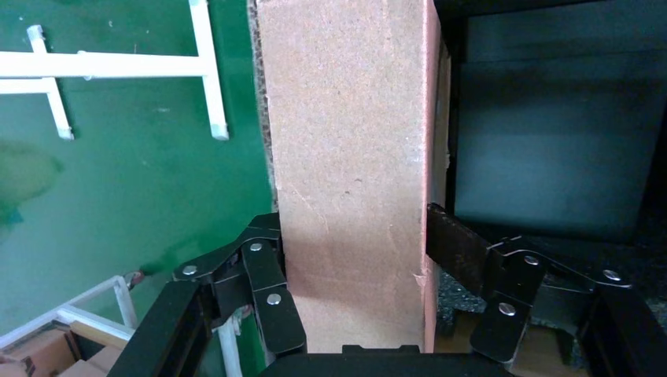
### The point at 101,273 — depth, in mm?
~2120 millimeters

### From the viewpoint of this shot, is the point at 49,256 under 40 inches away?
no

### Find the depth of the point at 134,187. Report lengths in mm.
~1628 millimeters

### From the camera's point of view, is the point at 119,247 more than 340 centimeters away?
no

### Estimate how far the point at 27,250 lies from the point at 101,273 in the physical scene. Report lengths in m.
~0.554 meters

